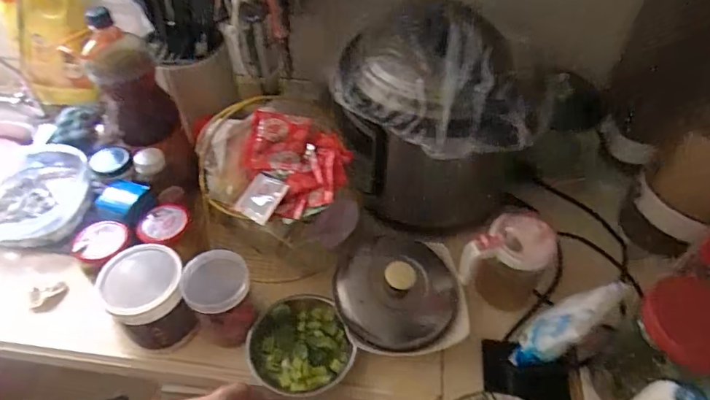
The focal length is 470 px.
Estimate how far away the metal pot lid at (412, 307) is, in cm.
62.8
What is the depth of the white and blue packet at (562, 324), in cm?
57.4
